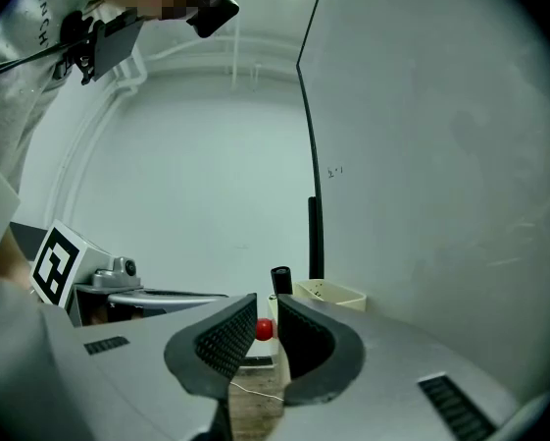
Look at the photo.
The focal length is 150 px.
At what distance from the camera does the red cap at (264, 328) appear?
16.8 cm

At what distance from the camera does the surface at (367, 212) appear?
17.8 cm

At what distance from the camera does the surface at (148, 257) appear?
99.6 cm

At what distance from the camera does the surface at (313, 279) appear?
26.1 cm

